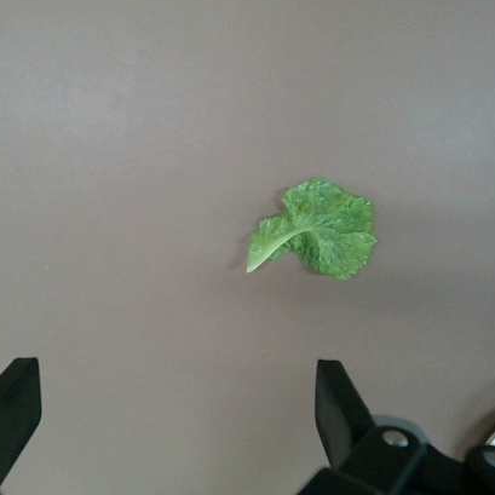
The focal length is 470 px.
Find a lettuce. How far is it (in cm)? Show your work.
Pixel: (322, 225)
Endpoints: (258, 222), (372, 232)
Size in the image = sqrt((372 - 258)**2 + (232 - 222)**2) = 114 px
True size ~ 14.5 cm
Distance = focal length * true size / size in the image = 470 * 14.5 / 114 = 59.8 cm
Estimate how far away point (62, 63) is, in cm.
58.5
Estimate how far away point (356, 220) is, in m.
0.589
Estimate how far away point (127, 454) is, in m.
0.649
